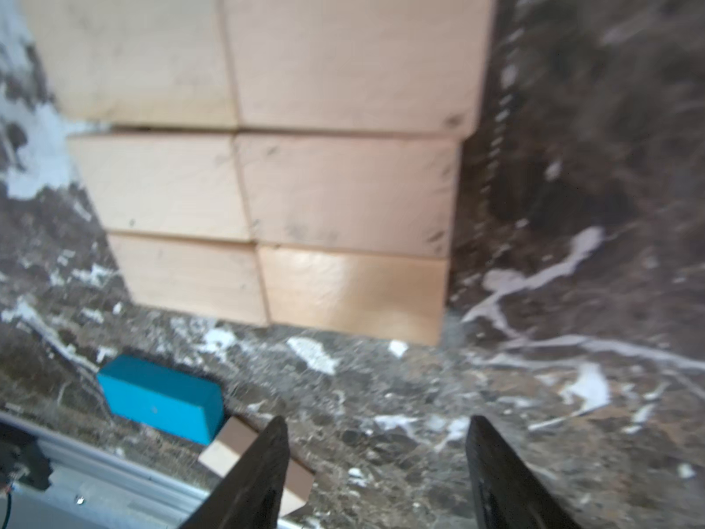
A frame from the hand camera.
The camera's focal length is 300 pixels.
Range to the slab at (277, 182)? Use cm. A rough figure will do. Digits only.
9

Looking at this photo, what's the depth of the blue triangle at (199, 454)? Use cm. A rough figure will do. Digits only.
No blue triangle visible.

